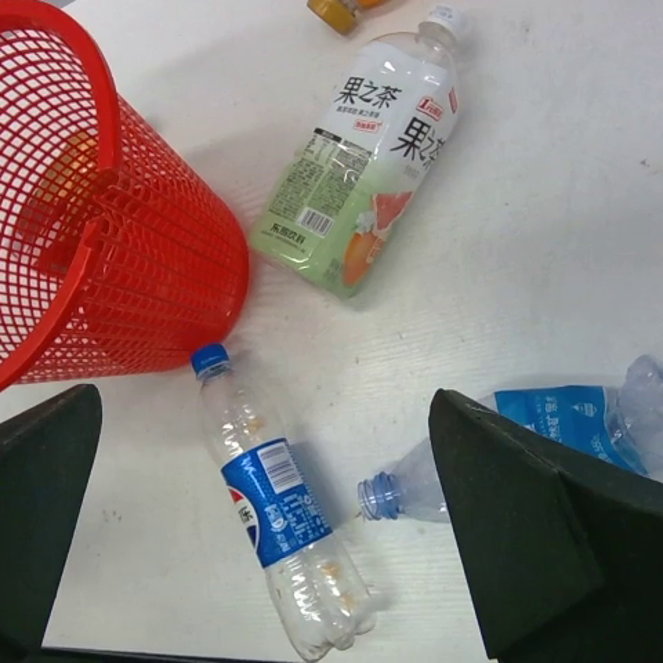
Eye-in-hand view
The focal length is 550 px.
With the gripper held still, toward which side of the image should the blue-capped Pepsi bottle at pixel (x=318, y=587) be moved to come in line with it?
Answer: Left.
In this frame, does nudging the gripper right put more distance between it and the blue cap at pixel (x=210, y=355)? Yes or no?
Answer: Yes.
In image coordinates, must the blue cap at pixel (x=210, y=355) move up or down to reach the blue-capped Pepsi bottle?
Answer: Down.
